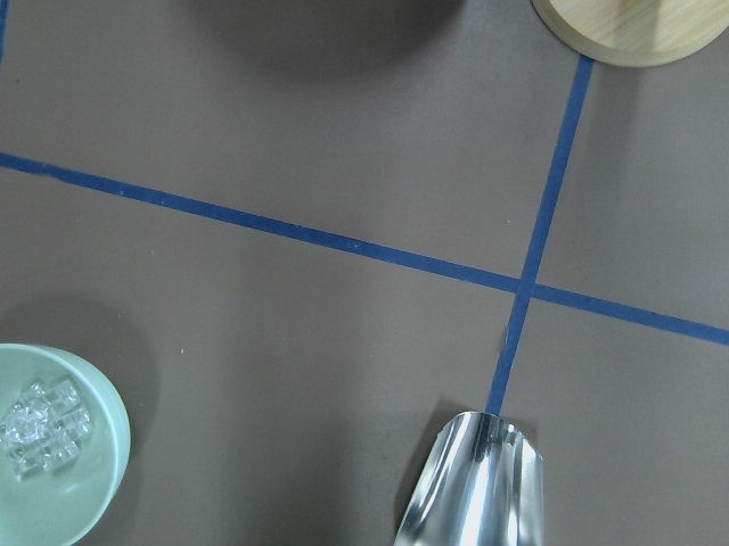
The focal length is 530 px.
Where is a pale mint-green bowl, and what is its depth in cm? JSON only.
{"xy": [47, 509], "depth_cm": 36.2}
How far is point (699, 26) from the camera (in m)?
0.33
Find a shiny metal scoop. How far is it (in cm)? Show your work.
Location: (476, 497)
Edges: (419, 478), (541, 478)
Size in the image = 541 - 419 = 122 px
Real size ~ 8.0 cm
Depth = focal length * real size / size in the image = 530 * 8.0 / 122 = 34.8 cm
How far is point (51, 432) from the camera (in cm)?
36.7
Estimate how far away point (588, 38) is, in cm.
34.0
